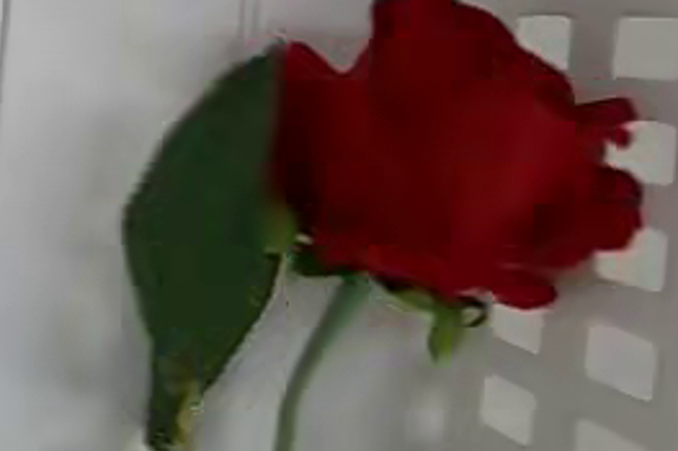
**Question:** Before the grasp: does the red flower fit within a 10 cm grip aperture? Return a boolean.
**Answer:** True

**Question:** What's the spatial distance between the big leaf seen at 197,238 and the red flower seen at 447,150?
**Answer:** 6 cm

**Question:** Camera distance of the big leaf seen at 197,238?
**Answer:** 23 cm

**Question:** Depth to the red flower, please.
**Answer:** 21 cm

